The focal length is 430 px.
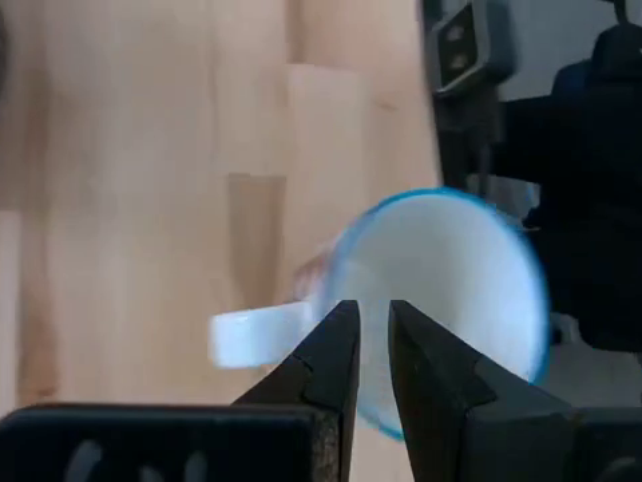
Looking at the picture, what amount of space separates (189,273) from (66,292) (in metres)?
0.055

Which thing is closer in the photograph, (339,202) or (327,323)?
(327,323)

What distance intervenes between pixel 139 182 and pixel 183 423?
0.684 feet

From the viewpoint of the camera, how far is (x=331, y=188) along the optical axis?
25.4 centimetres

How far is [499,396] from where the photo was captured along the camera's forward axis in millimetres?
59

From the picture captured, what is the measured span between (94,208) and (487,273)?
0.183m

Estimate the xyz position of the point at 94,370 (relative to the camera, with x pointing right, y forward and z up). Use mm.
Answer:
(-105, 203, -60)

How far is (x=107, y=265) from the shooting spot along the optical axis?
0.694 feet

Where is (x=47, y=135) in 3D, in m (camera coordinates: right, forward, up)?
(-0.131, 0.212, 0.050)

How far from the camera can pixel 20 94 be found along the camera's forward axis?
212 mm

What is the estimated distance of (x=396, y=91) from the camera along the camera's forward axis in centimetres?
27.8

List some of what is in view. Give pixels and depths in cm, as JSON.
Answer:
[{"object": "handle", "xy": [249, 336], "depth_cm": 13.7}]

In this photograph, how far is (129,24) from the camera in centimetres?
23.3

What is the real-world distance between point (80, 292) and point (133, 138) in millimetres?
80

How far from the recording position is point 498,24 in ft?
0.791

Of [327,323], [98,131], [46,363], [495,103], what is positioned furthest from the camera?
[495,103]

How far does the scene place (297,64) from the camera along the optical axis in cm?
26.0

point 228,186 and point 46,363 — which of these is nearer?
point 46,363
